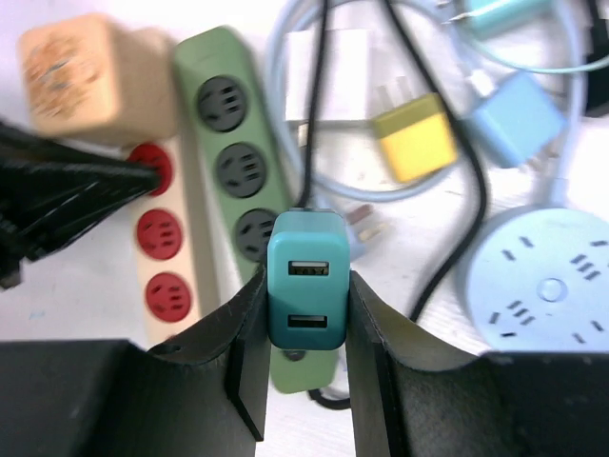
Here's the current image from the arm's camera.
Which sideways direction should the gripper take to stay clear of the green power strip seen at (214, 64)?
right

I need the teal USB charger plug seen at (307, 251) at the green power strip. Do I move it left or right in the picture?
left

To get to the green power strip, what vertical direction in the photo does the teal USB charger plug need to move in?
up

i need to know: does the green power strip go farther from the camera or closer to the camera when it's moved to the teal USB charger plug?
closer

